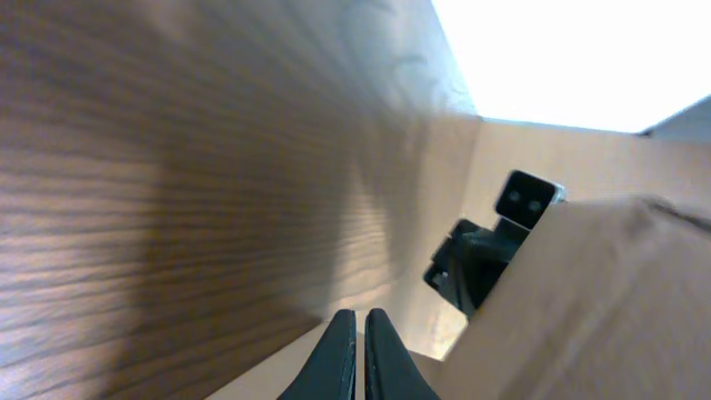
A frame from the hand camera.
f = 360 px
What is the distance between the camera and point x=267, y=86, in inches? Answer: 7 in
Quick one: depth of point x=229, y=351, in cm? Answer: 20 cm
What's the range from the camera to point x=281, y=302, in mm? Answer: 239 mm
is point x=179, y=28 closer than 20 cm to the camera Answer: Yes
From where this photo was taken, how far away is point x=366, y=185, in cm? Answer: 33 cm
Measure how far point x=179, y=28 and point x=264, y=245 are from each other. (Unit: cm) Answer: 12 cm
